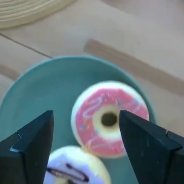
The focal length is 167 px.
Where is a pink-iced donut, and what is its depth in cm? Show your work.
Pixel: (109, 121)
Edges: (86, 148), (128, 86)
Size in the image = sqrt((128 - 86)^2 + (148 - 86)^2) = 75 px
Physical size ≈ 7.8 cm
Depth = focal length * physical size / size in the image = 167 * 7.8 / 75 = 17.4 cm
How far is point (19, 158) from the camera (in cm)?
5.4
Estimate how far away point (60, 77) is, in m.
0.193
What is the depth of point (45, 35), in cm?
20.5
